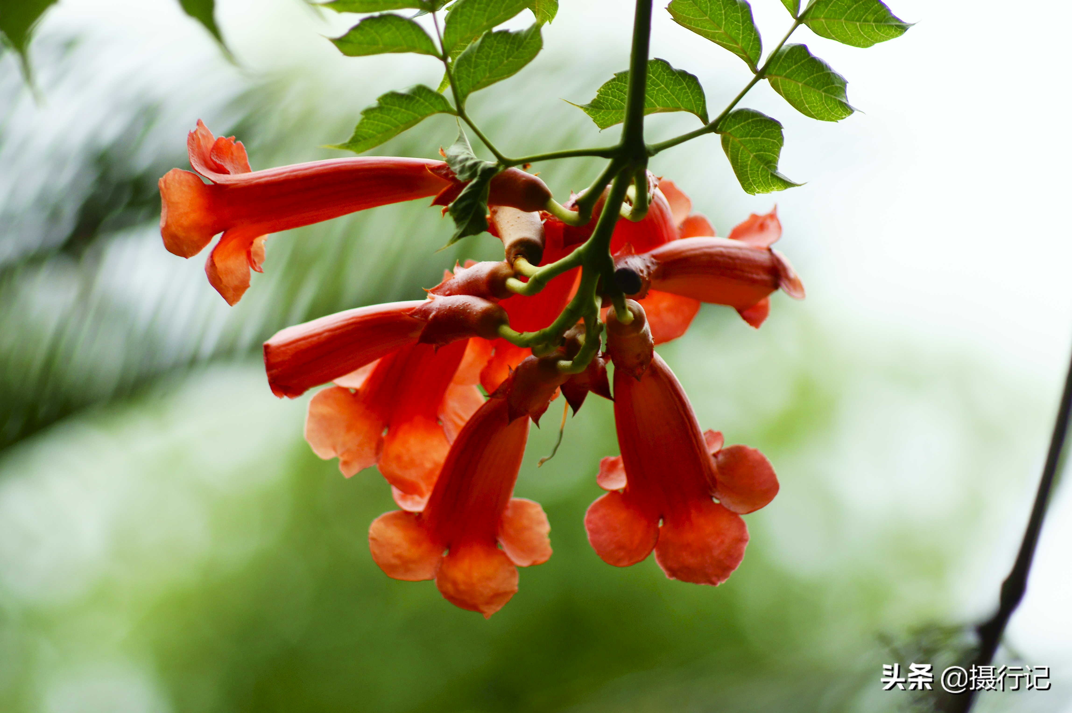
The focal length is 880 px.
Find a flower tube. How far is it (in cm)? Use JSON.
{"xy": [271, 201], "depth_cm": 19.7}
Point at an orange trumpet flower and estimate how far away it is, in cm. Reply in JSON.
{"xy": [670, 475], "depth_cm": 20.5}
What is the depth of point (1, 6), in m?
0.20
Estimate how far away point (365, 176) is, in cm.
19.9
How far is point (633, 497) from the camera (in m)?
0.21
